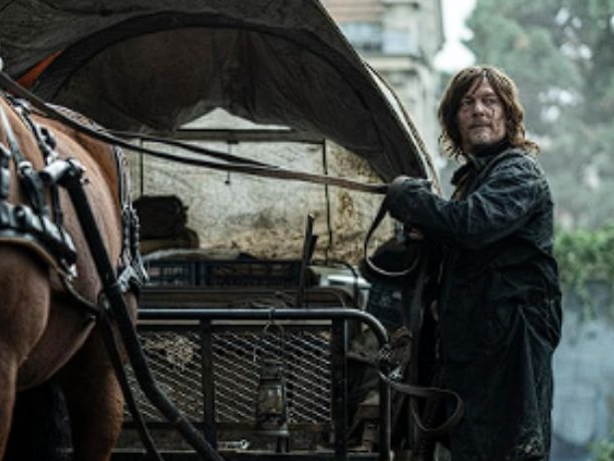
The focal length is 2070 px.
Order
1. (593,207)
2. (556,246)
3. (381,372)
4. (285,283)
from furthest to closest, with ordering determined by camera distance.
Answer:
1. (593,207)
2. (556,246)
3. (285,283)
4. (381,372)

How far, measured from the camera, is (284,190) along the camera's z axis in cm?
1076

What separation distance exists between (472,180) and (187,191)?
3.01 meters

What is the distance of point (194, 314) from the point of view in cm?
855

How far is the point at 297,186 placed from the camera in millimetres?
10733

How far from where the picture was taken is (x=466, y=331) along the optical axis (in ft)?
25.5

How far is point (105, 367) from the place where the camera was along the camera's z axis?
24.3 feet

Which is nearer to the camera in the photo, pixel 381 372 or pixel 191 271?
pixel 381 372

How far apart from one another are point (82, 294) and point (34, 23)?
112 inches

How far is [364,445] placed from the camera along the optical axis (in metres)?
9.16

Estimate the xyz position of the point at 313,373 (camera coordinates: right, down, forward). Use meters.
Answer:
(0.03, 0.60, 8.79)

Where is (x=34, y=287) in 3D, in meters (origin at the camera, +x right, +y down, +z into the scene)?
(-0.80, 0.17, 6.06)

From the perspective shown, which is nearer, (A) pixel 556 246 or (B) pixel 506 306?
(B) pixel 506 306

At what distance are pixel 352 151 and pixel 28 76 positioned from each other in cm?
177

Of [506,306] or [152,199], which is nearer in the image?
[506,306]

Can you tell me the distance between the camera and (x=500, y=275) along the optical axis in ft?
25.4

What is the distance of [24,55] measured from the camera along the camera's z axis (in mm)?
9394

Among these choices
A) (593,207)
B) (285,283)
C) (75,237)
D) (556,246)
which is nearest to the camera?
(75,237)

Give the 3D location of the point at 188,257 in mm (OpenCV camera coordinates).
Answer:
(-601, 140, 10537)

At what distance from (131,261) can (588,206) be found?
45.0m

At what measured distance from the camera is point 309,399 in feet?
28.9

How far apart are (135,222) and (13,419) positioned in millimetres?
991

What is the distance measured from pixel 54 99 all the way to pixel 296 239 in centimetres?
168
